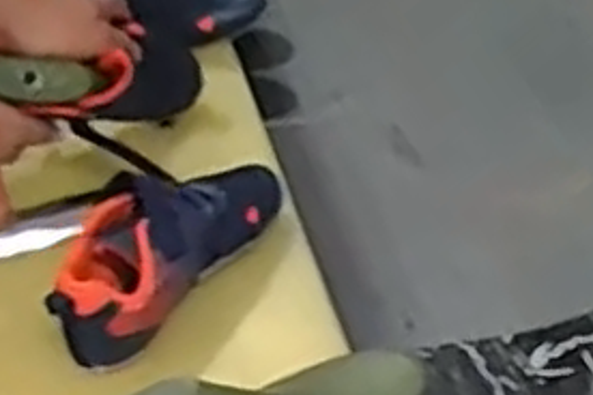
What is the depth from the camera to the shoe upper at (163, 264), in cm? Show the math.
Opposite edges: (70, 355), (264, 166)
Real size across the line of sight ≈ 18.7 cm
Size in the image = √((264 − 70)² + (355 − 166)²) = 271 px
Focal length ≈ 1270 px
Distance from the camera = focal length × real size ÷ size in the image = 1270 × 18.7 ÷ 271 = 87.6 cm
